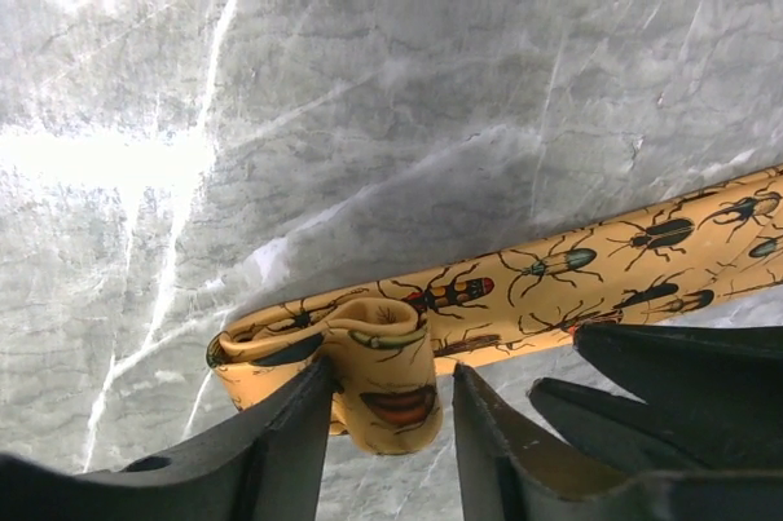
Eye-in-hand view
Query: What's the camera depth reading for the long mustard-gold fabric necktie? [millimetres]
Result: 172
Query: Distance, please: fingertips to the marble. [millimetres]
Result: 77
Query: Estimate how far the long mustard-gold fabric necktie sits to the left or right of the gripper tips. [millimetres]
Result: 117 right
